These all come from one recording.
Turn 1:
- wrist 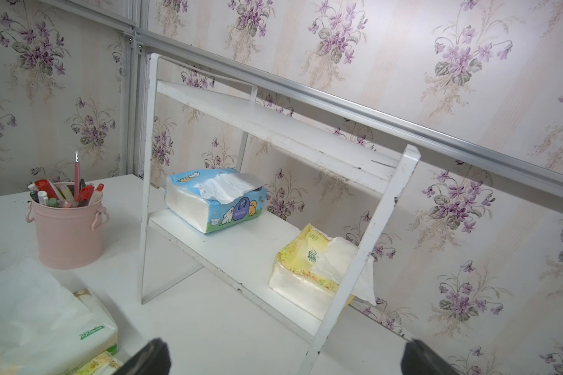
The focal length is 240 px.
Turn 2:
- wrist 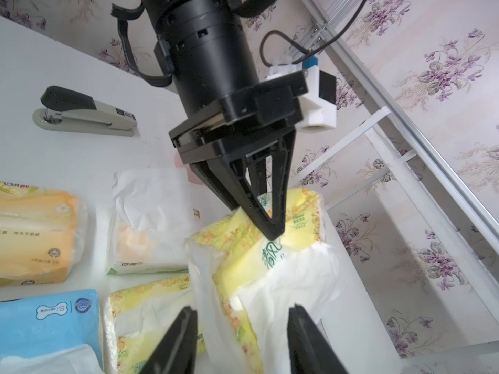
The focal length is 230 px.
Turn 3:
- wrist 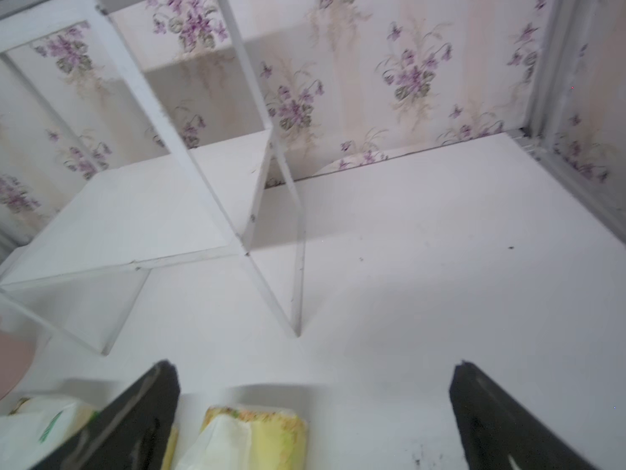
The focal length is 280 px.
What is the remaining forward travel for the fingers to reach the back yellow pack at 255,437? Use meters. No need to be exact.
0.08 metres

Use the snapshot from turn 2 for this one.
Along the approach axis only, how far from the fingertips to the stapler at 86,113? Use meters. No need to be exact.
0.32 metres

